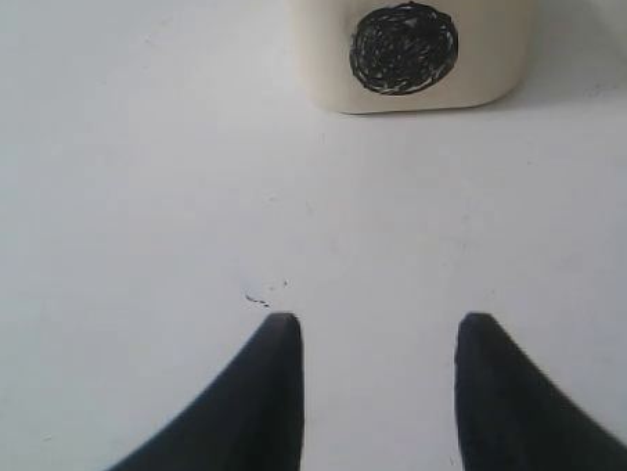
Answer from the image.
Q: How much space is there between your fingertips and the circle bin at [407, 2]? Round it.
A: 27 cm
